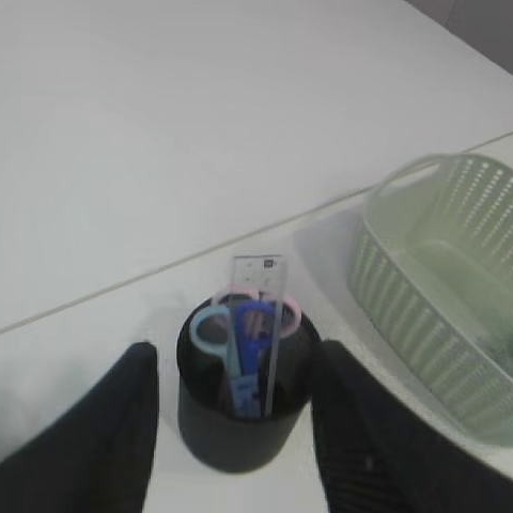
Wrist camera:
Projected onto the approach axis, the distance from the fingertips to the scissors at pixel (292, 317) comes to 16 centimeters.
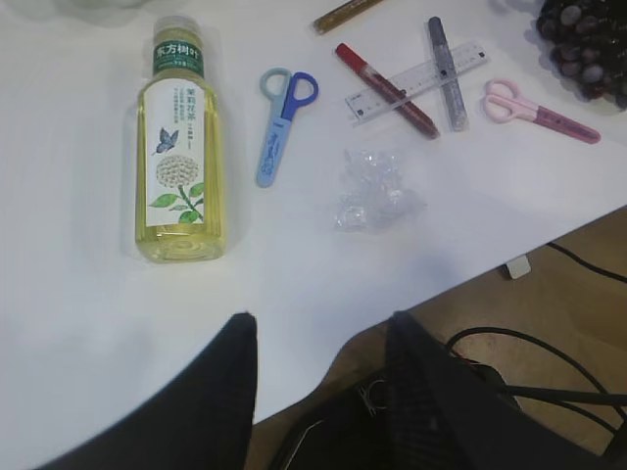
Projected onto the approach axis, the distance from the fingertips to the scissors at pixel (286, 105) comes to 35 centimeters.
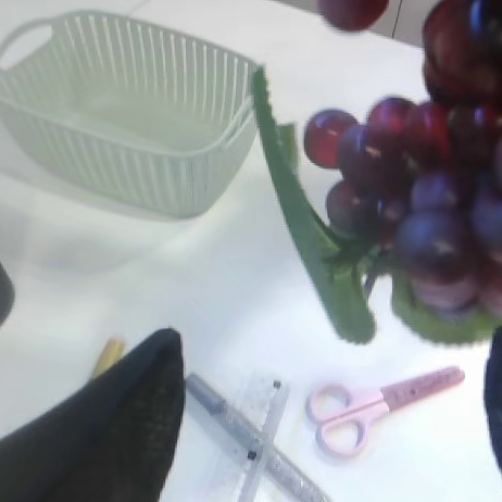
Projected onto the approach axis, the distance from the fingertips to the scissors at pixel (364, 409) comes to 21 centimeters.
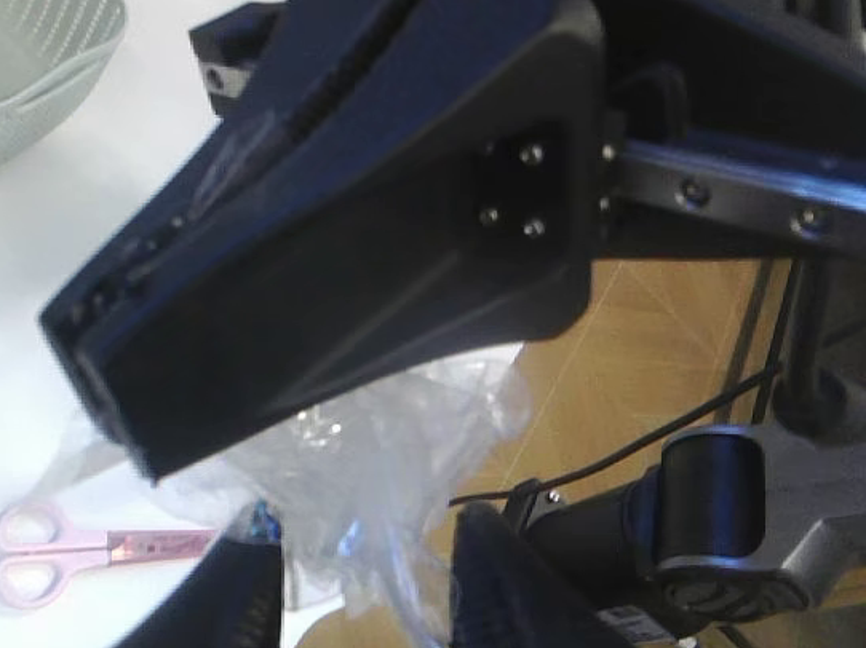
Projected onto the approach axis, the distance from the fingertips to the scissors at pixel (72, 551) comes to 24 centimeters.
